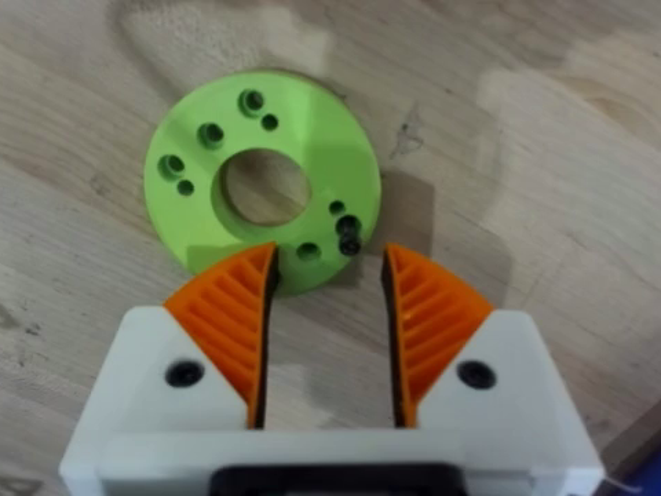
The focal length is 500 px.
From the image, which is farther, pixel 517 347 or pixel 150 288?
pixel 150 288

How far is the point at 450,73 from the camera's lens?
0.615 ft

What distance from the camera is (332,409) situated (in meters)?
0.25

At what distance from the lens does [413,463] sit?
3.64 inches

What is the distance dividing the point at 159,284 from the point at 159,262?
0.01 meters

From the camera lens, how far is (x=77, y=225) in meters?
0.21

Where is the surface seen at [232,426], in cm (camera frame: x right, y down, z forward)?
(-2.0, 3.6, 10.2)

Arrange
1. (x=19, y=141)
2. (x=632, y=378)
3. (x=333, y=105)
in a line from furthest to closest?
(x=632, y=378) > (x=19, y=141) > (x=333, y=105)

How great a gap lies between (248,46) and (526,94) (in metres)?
0.10

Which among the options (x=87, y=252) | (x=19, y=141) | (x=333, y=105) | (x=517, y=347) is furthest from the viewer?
(x=87, y=252)

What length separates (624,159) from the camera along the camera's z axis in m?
0.20

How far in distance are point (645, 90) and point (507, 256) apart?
0.08 meters

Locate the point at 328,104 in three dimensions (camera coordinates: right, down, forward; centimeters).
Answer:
(-0.1, -5.0, 17.3)

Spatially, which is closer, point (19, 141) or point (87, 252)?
point (19, 141)

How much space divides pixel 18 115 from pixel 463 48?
171mm

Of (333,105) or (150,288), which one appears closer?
(333,105)

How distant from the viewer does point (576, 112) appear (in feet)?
0.64

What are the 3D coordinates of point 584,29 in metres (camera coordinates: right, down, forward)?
(0.091, -0.078, 0.182)

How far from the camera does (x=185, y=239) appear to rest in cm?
19.3

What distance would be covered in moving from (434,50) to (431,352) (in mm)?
115

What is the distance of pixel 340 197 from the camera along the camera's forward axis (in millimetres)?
186

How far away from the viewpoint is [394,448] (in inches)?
3.74

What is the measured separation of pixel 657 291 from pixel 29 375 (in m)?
0.29
